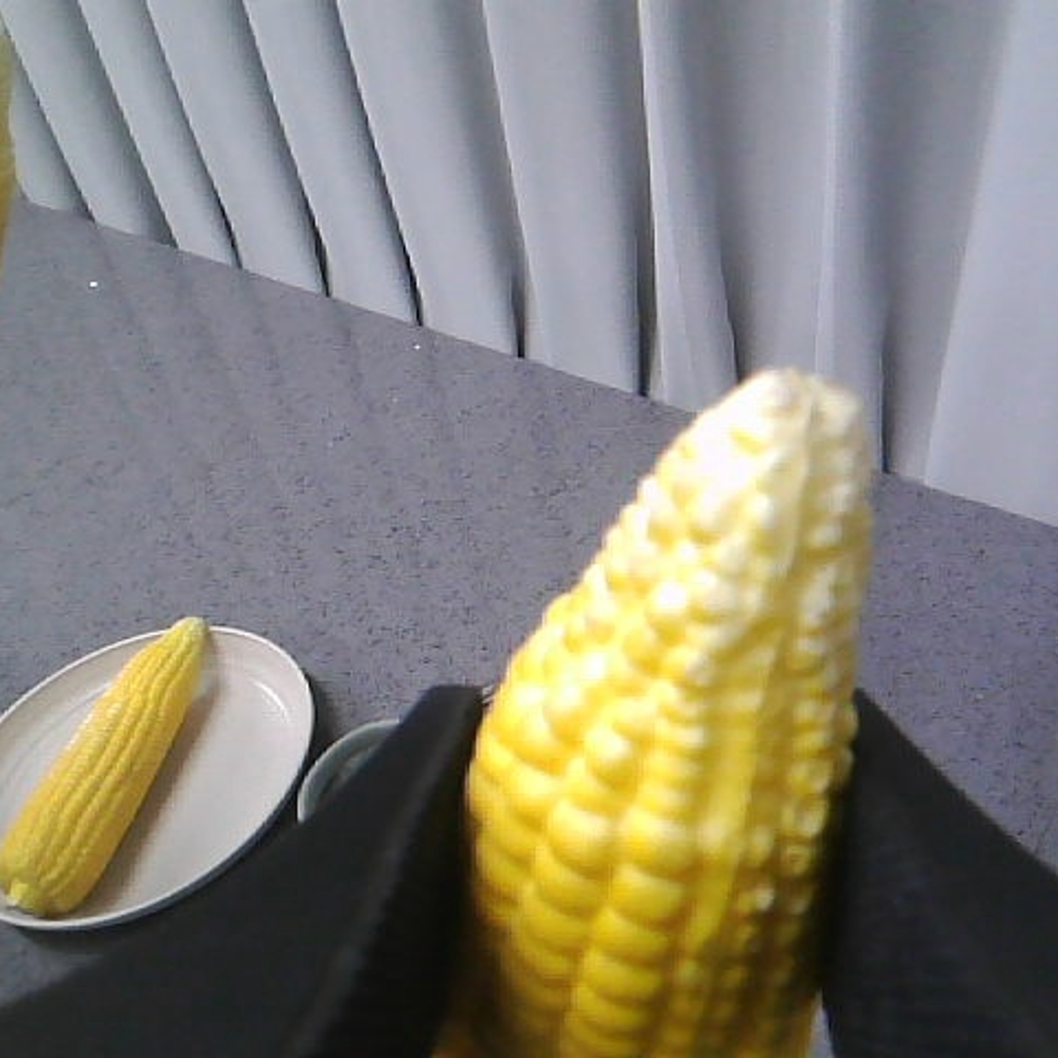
[request] Which way, left or right, is the correct direction to pan the camera to centre the corn?
[reply] left
[request] For a person standing where the camera is and facing the same way, which hand, right or left, is farther from the white plate at [232, 770]?
[reply] right
